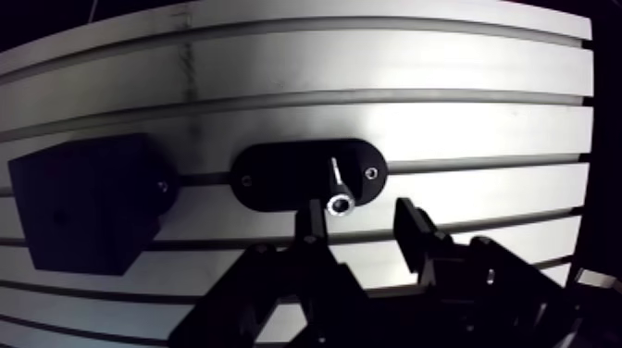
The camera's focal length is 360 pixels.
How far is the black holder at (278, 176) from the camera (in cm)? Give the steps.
Physical span ~ 10.4 cm
Opposite edges: (229, 177), (387, 177)
Span in the image = 387 - 229 = 158 px
Distance from the camera = focal length * physical span / span in the image = 360 * 10.4 / 158 = 23.7 cm
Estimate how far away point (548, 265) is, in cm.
27.0
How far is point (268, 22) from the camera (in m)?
0.222
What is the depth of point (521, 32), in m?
0.221
